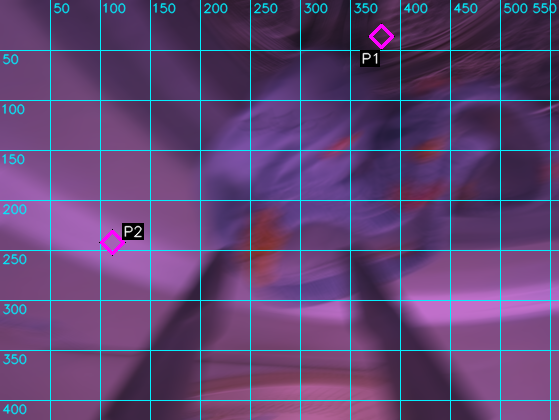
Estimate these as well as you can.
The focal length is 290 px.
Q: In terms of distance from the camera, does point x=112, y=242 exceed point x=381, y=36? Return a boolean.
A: false
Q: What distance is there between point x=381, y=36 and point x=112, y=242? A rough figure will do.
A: 36 centimetres
